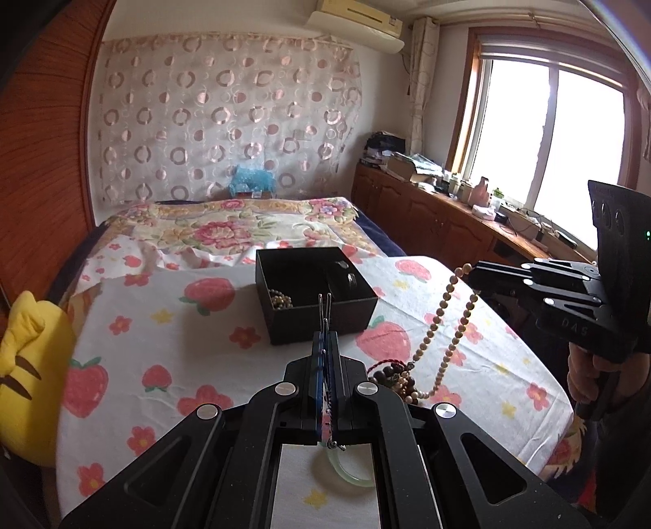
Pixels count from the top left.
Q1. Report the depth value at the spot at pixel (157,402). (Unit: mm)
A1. Roughly 181 mm.

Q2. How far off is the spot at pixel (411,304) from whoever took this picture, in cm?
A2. 39 cm or so.

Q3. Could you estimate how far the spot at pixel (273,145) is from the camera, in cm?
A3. It's about 186 cm away.

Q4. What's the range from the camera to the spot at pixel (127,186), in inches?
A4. Around 58 in.

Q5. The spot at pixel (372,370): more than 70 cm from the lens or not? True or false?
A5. false

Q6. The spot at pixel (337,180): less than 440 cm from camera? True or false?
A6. true

